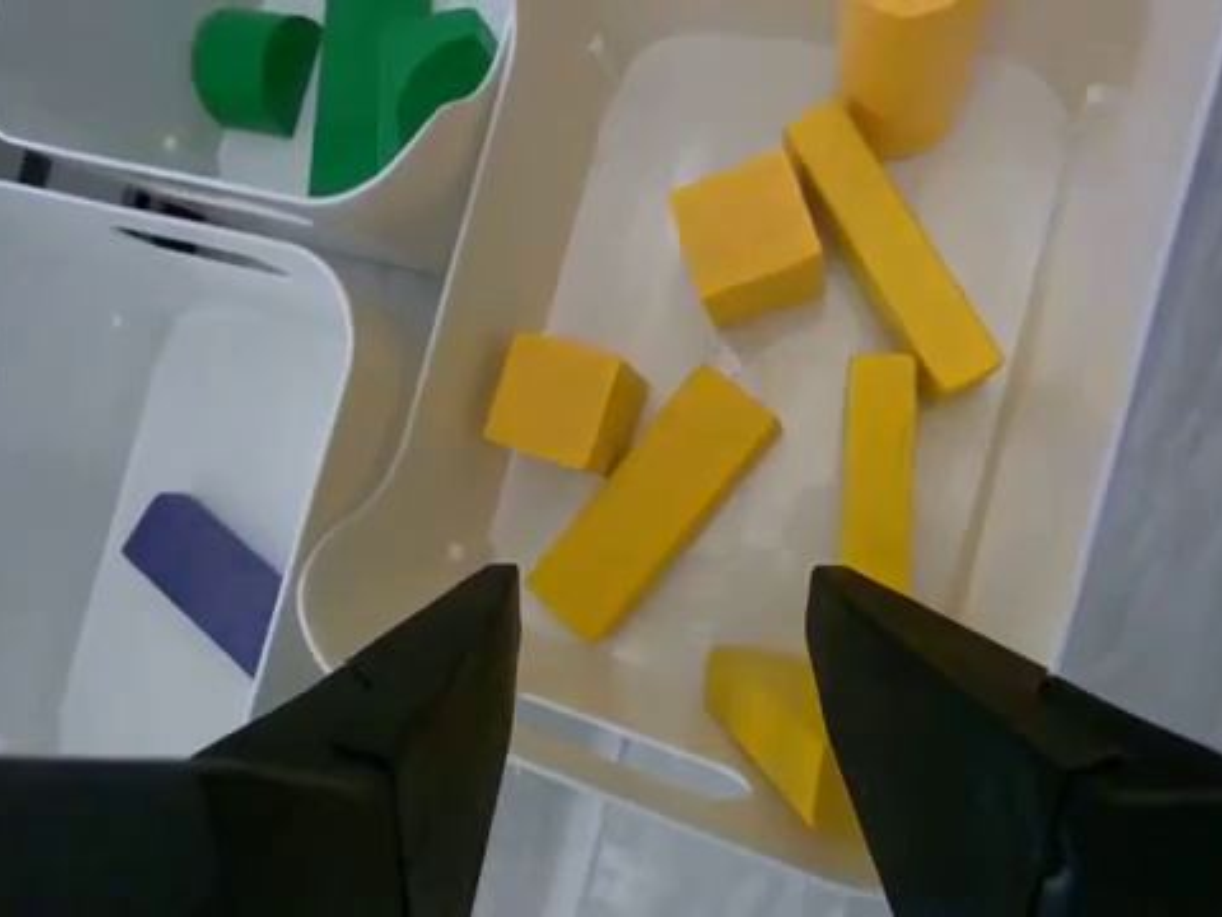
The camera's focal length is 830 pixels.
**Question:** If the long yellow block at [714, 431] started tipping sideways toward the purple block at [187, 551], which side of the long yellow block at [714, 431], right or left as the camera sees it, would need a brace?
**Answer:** left

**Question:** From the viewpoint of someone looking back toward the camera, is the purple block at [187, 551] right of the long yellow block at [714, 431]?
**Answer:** yes

